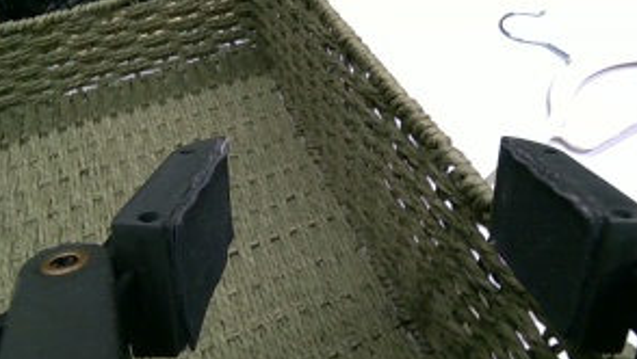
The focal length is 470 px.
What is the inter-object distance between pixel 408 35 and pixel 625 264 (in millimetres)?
351

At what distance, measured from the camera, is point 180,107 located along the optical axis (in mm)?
352

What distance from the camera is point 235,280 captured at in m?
0.258

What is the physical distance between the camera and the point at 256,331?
0.783 feet

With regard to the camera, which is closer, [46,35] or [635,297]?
[635,297]

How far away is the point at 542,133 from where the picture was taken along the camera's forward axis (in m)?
0.313

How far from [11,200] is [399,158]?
255 mm

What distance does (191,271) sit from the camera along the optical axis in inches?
3.28

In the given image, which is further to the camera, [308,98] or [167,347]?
[308,98]

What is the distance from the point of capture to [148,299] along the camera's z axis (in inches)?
3.08

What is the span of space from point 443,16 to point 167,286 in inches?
15.70

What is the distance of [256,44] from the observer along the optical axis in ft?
1.270

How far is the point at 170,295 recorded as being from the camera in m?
0.078

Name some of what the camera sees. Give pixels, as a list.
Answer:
- hanger (622, 94)

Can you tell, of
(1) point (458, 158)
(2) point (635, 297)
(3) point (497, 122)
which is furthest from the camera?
(3) point (497, 122)

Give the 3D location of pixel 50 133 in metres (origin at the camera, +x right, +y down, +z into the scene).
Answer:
(-0.190, -0.033, 0.340)

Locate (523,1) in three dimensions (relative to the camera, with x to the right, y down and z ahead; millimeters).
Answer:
(190, -165, 425)

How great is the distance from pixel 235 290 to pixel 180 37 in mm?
210
